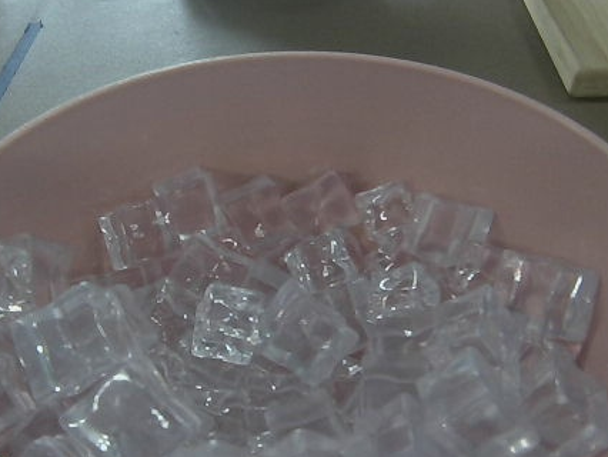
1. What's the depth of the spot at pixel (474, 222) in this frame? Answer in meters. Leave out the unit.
0.230
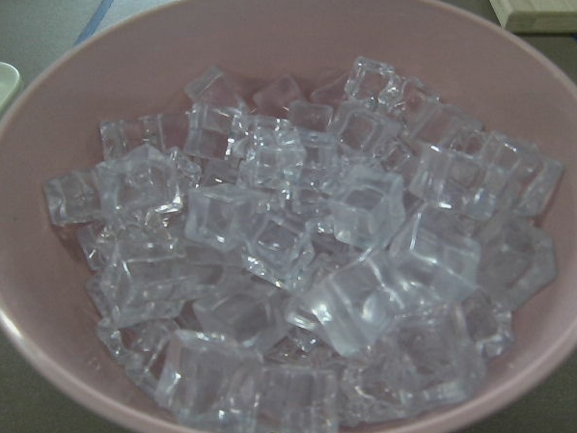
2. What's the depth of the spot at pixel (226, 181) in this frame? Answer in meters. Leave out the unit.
0.197
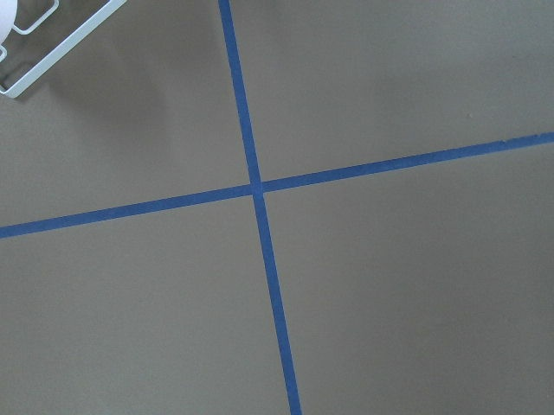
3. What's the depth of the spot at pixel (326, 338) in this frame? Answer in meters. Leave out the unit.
0.365
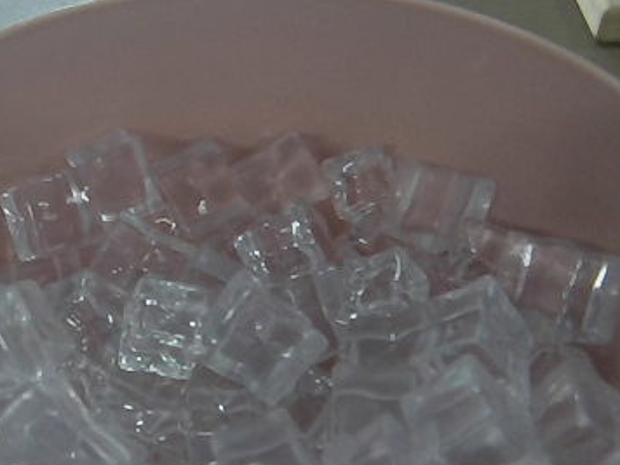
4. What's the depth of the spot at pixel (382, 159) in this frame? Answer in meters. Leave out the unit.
0.234
